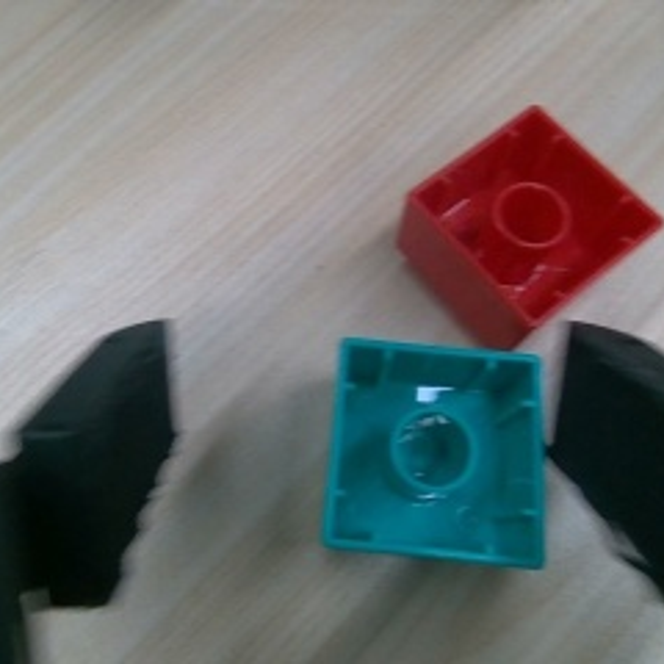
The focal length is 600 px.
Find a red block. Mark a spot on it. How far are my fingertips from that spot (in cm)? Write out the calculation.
Where the fingertips would meet: at (363, 372), depth ≈ 11.4 cm
Red block: at (521, 219), depth ≈ 10.8 cm
Ahead = object depth - fingertip depth = 10.8 - 11.4 = -0.6 cm
Right of the fingertips ≈ 2.8 cm
Down from the fingertips ≈ -2.8 cm
Straight-line distance = √(ahead² + right² + down²) = √((-0.6)² + 2.8² + (-2.8)²) = 4.0 cm
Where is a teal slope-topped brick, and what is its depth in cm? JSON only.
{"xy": [435, 457], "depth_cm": 9.9}
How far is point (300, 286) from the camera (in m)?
0.124
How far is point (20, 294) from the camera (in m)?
0.125
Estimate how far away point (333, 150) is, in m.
0.135
